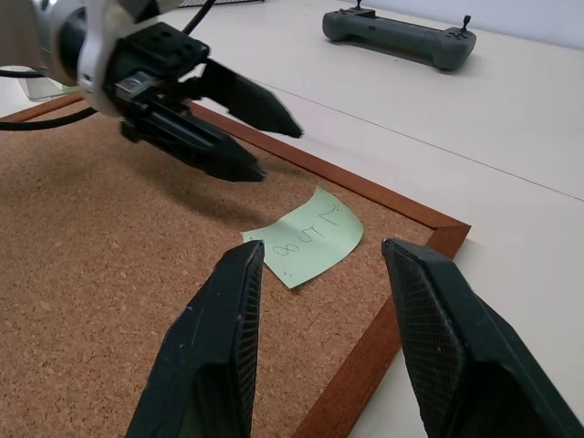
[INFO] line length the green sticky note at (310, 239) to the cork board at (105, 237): 13 centimetres
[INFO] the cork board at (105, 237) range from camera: 23 centimetres
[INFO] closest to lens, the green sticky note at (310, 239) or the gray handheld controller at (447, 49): the green sticky note
